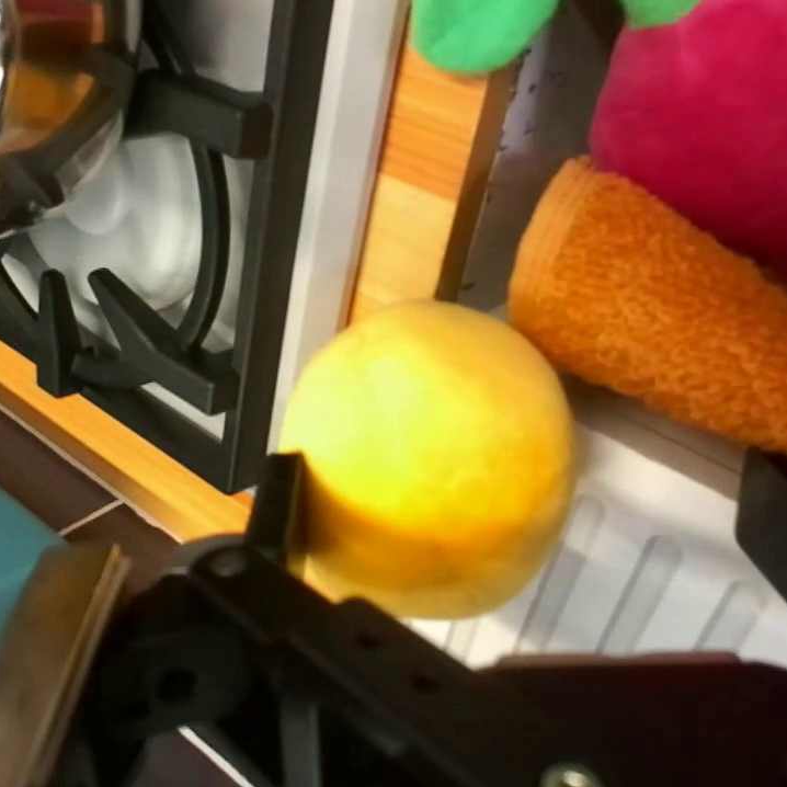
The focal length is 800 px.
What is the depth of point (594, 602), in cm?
19.5
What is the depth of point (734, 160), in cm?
13.6
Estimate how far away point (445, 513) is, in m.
0.141
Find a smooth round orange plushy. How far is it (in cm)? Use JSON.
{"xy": [433, 459], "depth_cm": 14.0}
